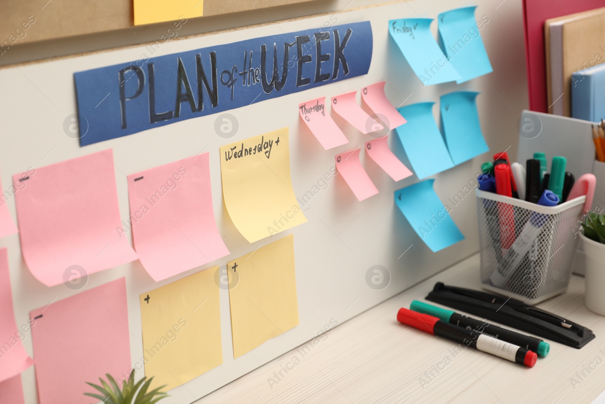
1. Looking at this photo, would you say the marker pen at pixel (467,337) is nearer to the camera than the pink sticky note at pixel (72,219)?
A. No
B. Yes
A
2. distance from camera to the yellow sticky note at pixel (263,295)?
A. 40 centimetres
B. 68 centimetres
B
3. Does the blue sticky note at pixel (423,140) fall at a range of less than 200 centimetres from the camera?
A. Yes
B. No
A
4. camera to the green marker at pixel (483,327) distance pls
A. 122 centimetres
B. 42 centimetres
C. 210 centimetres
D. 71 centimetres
D
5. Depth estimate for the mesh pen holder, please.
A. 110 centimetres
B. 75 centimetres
B
